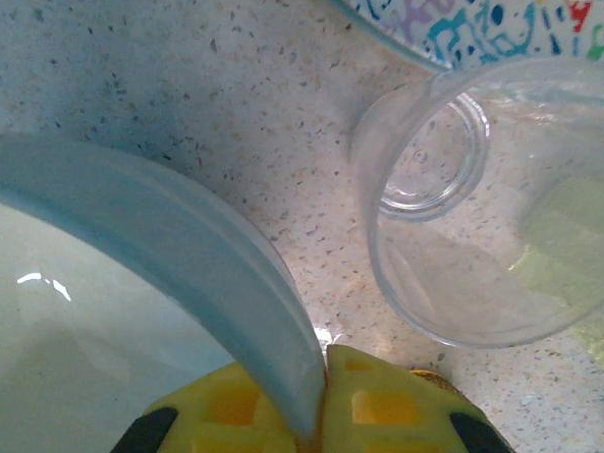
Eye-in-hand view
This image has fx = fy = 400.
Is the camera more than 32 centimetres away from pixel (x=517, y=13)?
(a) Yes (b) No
(b)
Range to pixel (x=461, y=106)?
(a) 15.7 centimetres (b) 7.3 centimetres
(a)
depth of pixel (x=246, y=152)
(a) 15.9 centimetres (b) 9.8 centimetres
(a)
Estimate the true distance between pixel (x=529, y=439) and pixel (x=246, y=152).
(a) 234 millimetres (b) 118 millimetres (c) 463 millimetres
(a)
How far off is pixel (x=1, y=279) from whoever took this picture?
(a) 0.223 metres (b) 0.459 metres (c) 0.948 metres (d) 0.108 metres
(d)
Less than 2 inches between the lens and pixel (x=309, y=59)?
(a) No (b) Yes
(a)
